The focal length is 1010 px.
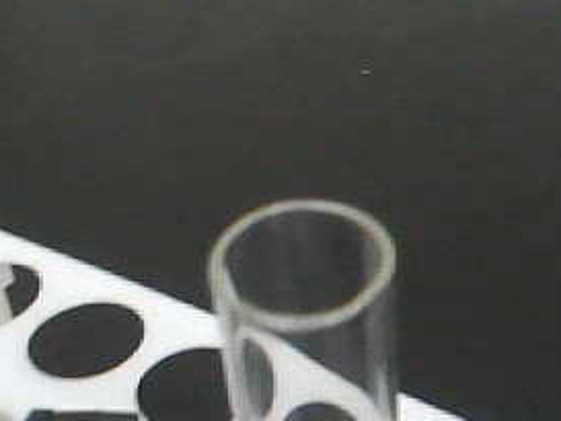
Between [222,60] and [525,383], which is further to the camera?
[222,60]

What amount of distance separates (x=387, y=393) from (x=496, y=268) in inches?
10.63

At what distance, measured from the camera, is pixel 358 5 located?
1.801ft

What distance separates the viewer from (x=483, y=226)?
0.390 metres

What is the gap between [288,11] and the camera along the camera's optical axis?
546mm

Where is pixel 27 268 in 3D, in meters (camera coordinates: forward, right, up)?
(0.240, -0.057, -0.013)

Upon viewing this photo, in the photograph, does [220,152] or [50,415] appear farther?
[220,152]

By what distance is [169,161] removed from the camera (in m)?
0.439

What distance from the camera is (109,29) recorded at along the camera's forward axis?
53.8 centimetres

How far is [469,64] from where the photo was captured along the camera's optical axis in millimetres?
491

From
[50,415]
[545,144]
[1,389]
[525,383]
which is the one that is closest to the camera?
[50,415]

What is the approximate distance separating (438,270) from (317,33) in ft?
0.641

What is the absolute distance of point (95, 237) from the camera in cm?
39.8

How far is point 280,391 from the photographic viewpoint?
103 mm

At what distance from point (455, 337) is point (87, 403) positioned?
0.171 meters

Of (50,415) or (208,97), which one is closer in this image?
(50,415)

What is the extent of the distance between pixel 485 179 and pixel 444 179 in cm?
1.7

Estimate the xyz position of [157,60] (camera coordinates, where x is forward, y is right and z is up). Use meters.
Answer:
(0.510, -0.060, 0.074)

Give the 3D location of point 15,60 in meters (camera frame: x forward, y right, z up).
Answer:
(0.516, -0.128, 0.074)

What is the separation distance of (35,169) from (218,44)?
0.127m

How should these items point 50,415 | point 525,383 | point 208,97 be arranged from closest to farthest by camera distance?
point 50,415
point 525,383
point 208,97

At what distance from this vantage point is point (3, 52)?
1.714ft
